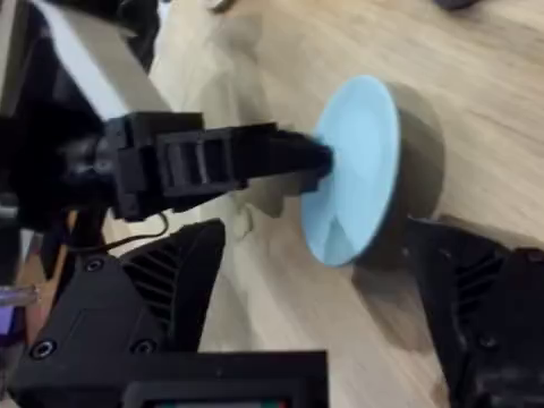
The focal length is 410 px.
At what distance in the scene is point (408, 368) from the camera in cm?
22.4

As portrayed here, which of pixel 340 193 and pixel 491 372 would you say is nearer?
pixel 491 372

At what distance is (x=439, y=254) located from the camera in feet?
0.553

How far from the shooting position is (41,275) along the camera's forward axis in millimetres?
1417

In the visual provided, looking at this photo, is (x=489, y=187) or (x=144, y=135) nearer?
(x=489, y=187)

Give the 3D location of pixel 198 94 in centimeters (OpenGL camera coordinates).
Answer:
(-8.0, 12.1, -46.5)

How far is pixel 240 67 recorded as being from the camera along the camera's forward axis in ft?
1.301

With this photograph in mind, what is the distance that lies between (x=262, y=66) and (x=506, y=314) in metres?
0.292

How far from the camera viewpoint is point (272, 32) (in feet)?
1.175

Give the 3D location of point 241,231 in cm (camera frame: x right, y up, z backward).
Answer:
(-2.6, -2.5, -37.3)

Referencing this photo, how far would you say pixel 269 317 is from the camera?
33.0 centimetres

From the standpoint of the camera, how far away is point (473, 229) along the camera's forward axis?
0.199 m

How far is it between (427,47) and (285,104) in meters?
0.132

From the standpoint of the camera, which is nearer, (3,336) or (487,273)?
(487,273)

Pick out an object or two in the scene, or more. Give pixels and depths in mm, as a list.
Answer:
- plate (354, 170): 241 mm

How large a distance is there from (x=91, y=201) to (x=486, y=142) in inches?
10.55

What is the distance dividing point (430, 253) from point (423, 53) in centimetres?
12.5

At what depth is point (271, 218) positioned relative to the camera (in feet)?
1.112
